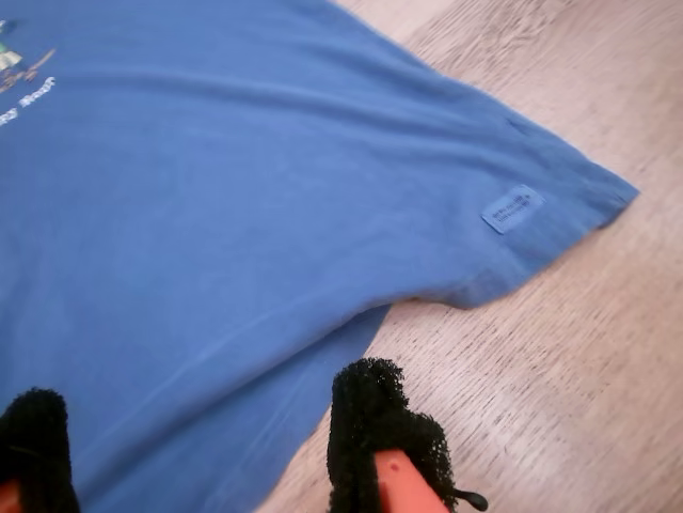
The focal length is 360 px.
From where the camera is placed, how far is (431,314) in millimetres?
193

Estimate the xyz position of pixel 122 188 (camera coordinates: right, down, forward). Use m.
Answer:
(-0.120, -0.042, 0.229)

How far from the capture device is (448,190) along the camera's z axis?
8.37 inches

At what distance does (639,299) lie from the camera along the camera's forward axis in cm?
18.7

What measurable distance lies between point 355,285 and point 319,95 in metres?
0.129

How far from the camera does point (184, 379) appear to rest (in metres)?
0.187

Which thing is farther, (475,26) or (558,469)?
(475,26)

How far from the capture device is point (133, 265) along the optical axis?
0.697 feet

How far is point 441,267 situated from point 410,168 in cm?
6.4

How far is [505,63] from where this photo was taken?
9.38 inches

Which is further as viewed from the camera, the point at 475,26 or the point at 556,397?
the point at 475,26

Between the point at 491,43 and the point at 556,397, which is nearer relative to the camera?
the point at 556,397

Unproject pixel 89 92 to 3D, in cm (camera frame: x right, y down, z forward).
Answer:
(-15.7, -11.5, 25.5)

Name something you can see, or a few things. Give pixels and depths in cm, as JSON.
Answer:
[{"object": "T-shirt", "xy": [215, 160], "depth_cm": 23.0}]

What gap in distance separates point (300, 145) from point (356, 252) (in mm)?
79

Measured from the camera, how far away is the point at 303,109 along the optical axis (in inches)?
9.36

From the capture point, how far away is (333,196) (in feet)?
0.713

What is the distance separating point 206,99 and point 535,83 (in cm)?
21.4
